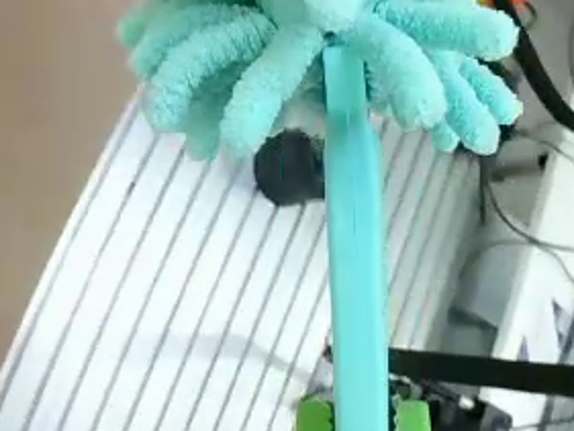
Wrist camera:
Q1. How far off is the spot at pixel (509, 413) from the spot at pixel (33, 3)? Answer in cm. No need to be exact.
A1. 65 cm

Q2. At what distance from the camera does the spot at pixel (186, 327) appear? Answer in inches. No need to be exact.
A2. 27 in

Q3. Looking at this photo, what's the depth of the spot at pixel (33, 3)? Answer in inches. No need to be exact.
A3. 19 in

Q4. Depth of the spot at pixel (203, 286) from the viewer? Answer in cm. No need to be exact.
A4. 71 cm

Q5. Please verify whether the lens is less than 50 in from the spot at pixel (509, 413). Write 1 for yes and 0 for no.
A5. 1

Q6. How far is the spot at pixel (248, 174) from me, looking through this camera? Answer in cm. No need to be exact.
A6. 75 cm

